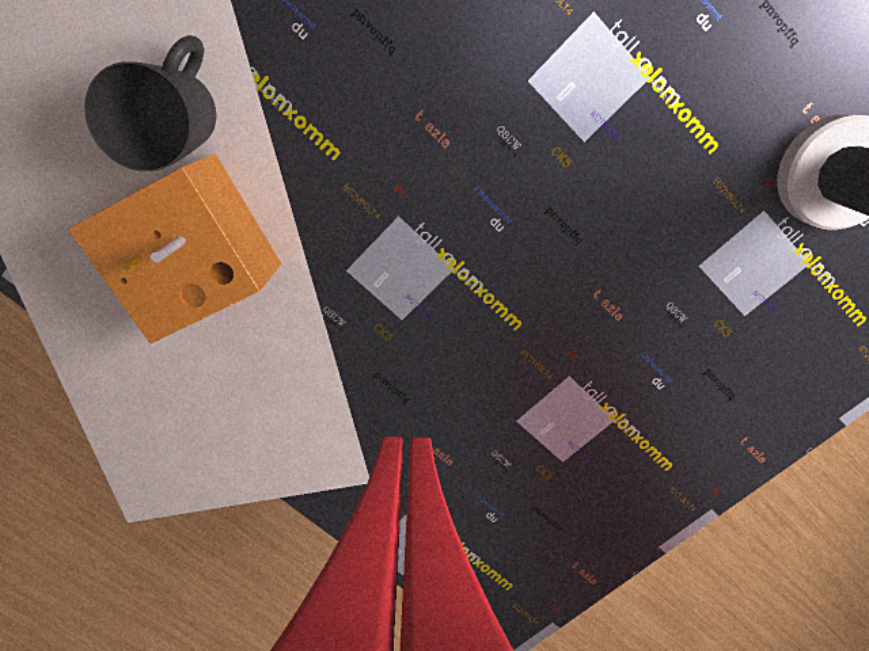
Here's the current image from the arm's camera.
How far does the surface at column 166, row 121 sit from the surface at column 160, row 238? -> 102 mm
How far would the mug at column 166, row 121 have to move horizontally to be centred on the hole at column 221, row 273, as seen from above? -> 122 mm
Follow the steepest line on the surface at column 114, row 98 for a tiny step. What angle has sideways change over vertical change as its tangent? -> 5°
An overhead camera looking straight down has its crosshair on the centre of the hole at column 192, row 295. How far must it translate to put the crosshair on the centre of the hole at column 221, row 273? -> 31 mm
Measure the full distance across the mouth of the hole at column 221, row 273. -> 18 mm
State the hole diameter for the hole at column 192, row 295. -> 20 mm
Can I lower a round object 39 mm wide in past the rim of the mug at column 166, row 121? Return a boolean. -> true
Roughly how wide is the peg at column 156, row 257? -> 7 mm
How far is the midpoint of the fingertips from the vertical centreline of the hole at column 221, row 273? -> 183 mm
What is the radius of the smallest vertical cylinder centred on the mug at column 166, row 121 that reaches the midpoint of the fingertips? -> 209 mm
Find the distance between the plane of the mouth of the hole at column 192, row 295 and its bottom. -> 4 mm
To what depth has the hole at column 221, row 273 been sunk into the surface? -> 35 mm
